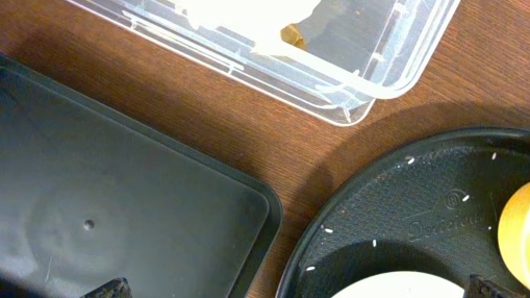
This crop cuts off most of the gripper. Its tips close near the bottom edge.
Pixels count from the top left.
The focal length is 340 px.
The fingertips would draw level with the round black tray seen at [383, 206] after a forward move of 17.8 cm.
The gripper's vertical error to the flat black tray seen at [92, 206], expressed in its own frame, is 6.8 cm down.
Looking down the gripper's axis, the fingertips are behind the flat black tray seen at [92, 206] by 15.9 cm.
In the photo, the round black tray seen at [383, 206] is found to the right of the gripper.
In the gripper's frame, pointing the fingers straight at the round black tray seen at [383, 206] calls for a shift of 7.1 cm to the right and 7.9 cm down.
